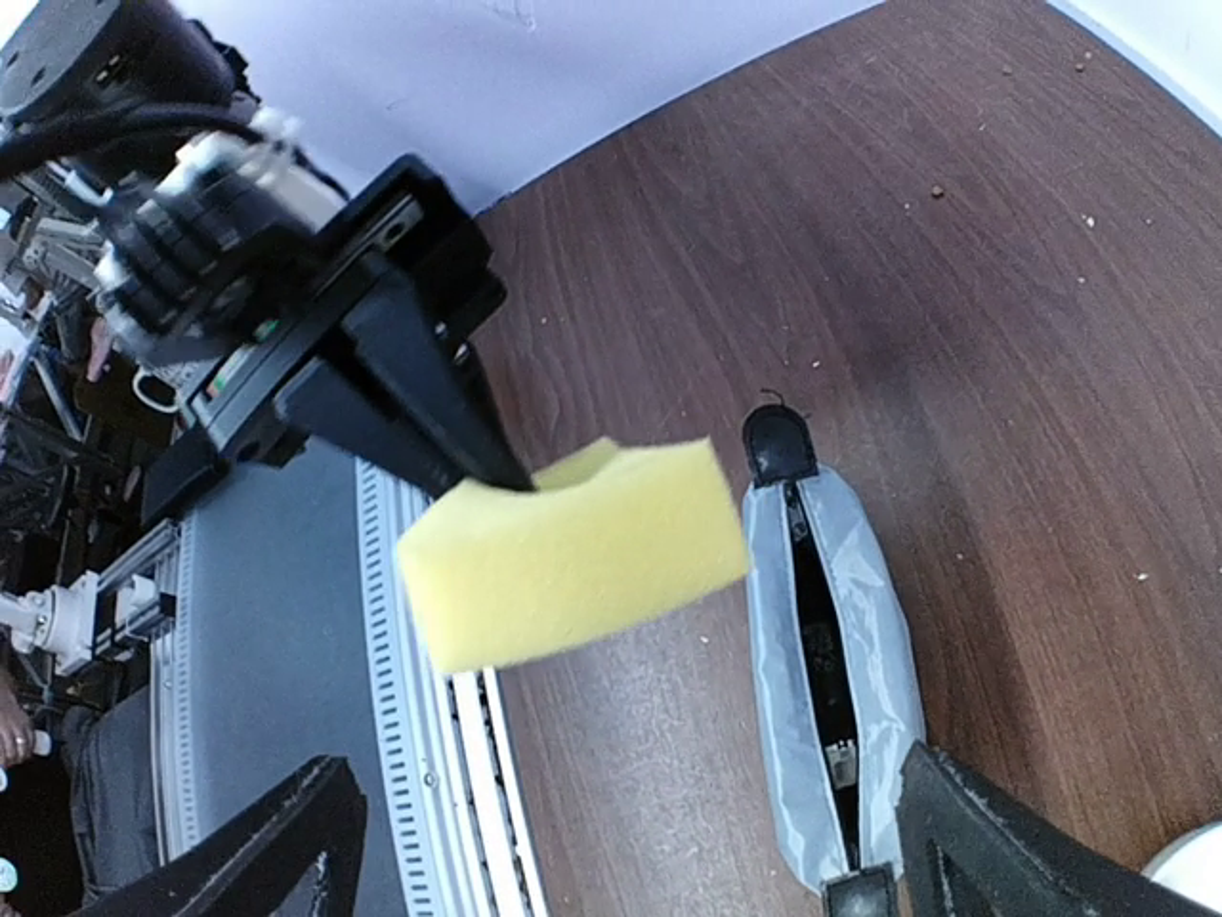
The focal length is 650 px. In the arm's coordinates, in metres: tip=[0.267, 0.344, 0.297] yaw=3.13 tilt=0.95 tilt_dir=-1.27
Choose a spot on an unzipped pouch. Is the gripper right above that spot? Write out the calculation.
Unzipped pouch: at (869, 650)
Spot straight below the gripper: (813, 766)
Gap right in the picture ≈ 0.028 m
Gap up in the picture ≈ 0.047 m
Picture right, in the arm's axes = (cos(yaw), sin(yaw)) = (cos(3.13), sin(3.13)) = (-1.000, 0.012)
Picture up, in the arm's axes = (-sin(yaw), cos(yaw)) = (-0.012, -1.000)
Move = gap right × picture right + gap up × picture up = 0.028 × (-1.000, 0.012) + 0.047 × (-0.012, -1.000) = (-0.029, -0.047) m
Target = tip + move = (0.267, 0.344) + (-0.029, -0.047) = (0.238, 0.297) m
Distance to move = √((-0.029)² + (-0.047)²) = 0.055 m
Lined up (within 0.02 m)? 0.055 ≥ 0.02, so no
